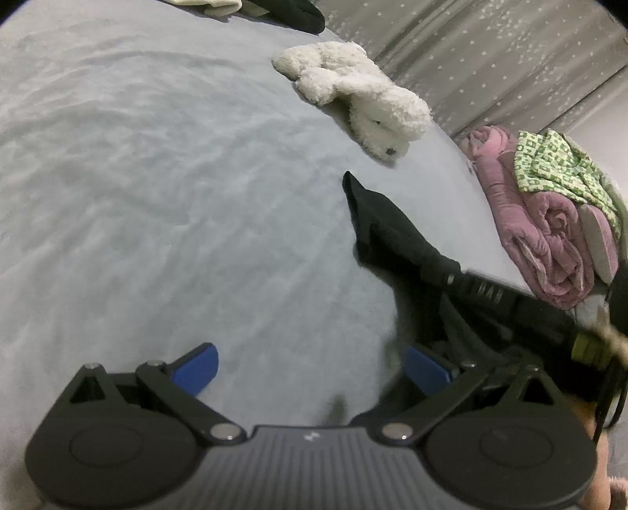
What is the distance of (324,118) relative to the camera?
0.37 meters

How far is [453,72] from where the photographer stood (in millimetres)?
1548

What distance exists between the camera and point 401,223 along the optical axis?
31.3 cm

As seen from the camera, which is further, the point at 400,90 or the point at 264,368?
the point at 400,90

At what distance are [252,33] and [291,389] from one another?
0.61m

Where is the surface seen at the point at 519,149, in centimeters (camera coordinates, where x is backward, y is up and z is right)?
(-84.8, 49.4, 80.9)

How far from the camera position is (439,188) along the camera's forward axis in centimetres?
55.8

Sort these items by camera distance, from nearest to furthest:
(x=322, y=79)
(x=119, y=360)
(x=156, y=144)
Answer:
(x=119, y=360) → (x=156, y=144) → (x=322, y=79)

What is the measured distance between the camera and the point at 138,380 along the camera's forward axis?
0.273 feet

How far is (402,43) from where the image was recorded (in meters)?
1.50

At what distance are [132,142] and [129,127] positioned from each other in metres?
0.02

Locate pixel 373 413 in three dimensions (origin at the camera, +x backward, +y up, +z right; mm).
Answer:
(-189, -97, 44)

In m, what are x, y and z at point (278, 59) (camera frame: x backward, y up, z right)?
(-0.373, 0.346, -0.052)

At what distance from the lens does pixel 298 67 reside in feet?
1.20

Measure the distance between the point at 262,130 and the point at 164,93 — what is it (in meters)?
0.11

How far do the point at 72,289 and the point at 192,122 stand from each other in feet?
0.56

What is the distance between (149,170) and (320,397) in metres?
0.19

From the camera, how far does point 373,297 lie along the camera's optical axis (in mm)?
248

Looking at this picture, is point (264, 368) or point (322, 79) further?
point (322, 79)

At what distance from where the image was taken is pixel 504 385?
0.08 metres

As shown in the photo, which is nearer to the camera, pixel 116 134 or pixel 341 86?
pixel 116 134

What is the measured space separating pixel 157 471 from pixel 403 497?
0.159 feet

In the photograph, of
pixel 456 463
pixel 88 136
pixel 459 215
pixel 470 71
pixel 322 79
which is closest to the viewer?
pixel 456 463
